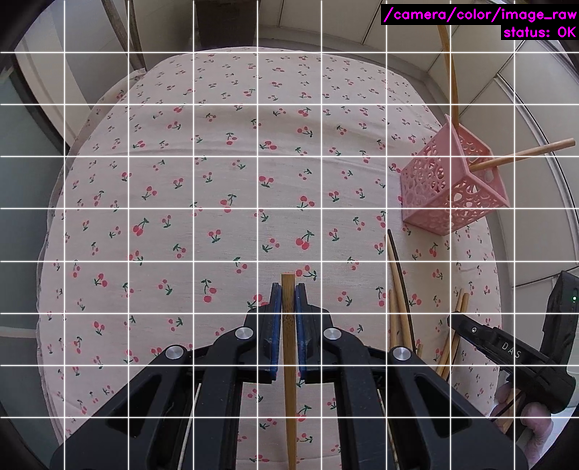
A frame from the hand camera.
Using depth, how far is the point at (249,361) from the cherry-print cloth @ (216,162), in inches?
7.4

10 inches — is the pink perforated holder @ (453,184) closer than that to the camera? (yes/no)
yes

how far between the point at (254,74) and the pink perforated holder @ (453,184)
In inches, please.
11.1

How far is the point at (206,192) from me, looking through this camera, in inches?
7.6

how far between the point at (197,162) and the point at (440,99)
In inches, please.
47.2

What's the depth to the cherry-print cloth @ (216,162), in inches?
8.0

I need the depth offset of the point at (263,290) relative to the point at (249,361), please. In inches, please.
4.3

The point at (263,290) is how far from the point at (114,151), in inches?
9.3

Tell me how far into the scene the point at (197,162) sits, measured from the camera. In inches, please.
7.9

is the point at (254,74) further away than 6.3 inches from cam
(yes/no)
yes

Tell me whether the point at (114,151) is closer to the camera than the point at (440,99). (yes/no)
yes

